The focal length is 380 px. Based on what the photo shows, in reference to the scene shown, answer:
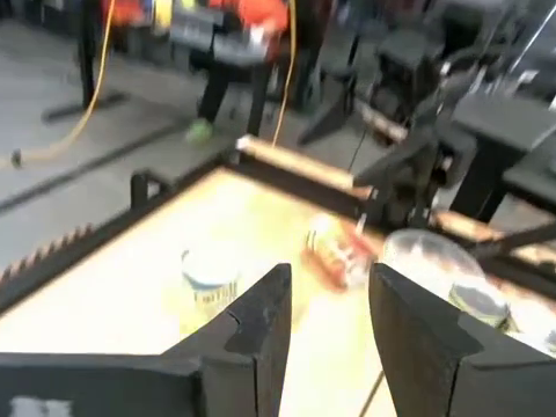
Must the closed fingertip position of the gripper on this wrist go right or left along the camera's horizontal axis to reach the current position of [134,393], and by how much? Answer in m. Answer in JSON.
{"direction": "left", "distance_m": 0.029}

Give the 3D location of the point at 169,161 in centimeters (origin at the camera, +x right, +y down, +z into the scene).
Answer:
(-70.4, -30.6, 248.1)

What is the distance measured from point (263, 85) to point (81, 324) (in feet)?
5.912

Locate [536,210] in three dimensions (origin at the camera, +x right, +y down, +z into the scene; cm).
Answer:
(63.9, 0.4, 89.0)

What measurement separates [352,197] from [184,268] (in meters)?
0.449

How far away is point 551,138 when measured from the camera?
111.1 centimetres

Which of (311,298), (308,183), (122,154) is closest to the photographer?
(311,298)

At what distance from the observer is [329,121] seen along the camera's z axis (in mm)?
394

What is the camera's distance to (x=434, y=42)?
331 millimetres

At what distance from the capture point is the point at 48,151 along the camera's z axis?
7.491 feet

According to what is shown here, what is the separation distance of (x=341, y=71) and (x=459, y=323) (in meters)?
0.370

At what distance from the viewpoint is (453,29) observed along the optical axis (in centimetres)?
34.7

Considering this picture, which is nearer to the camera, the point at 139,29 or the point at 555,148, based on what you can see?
the point at 555,148

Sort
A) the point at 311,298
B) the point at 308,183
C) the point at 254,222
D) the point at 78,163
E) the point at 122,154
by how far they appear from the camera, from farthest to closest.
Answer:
the point at 122,154, the point at 78,163, the point at 308,183, the point at 254,222, the point at 311,298

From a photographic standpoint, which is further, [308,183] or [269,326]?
[308,183]

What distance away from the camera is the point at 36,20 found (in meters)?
3.997

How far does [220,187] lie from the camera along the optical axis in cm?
71.9

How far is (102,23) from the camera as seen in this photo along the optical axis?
206.9 centimetres

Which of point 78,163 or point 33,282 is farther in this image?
point 78,163

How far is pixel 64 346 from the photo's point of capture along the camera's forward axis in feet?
1.301

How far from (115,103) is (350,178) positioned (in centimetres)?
274.7

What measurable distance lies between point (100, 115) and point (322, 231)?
2.742 meters

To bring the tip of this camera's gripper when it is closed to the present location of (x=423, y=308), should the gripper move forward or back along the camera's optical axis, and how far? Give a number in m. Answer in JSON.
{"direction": "back", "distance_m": 0.035}

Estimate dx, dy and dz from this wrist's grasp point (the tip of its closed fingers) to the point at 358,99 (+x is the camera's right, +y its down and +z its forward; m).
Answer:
(0.072, -0.138, 0.291)

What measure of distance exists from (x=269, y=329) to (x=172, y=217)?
0.574 m

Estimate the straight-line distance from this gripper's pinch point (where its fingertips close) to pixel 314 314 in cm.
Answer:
41.0

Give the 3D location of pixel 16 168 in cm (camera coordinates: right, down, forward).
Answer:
(-141.4, -21.6, 207.9)
